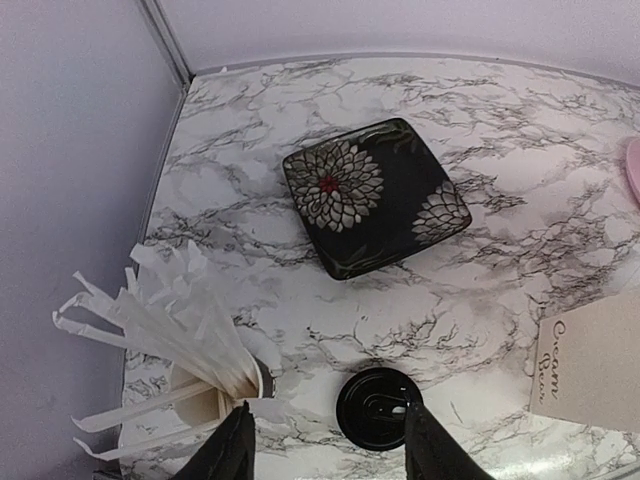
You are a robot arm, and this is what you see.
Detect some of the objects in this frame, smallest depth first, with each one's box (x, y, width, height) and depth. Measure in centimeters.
- beige cardboard box: [531, 289, 109, 143]; 22.5 cm
- white paper cup: [169, 357, 104, 70]; 28.2 cm
- black round lid: [336, 367, 86, 84]; 33.1 cm
- black floral square plate: [283, 119, 189, 161]; 42.7 cm

